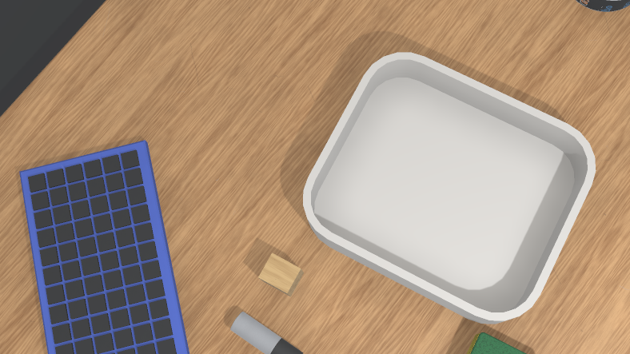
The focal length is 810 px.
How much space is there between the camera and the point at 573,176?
0.789 metres

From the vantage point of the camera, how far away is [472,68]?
0.825 metres

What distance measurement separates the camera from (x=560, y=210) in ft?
2.567

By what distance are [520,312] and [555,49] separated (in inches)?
11.11

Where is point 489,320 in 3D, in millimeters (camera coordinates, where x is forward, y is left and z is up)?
(715, -155, -127)

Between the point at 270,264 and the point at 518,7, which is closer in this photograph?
the point at 270,264

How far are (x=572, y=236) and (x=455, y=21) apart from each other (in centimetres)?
25.0

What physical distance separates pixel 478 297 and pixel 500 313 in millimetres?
54

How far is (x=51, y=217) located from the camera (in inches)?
31.55

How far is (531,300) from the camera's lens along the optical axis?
0.716 meters

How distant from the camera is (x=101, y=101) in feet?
2.764

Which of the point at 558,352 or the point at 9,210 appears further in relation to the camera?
the point at 9,210

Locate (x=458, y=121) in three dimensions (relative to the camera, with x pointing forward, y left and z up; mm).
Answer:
(810, -144, 55)

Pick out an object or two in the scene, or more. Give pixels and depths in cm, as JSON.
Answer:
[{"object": "bin", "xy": [449, 187], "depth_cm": 79.5}, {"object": "battery", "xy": [266, 341], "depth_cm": 75.4}, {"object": "block", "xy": [281, 274], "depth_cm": 75.3}]

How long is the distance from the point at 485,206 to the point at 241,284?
0.821ft

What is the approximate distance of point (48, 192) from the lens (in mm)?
809

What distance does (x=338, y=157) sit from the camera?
809 mm
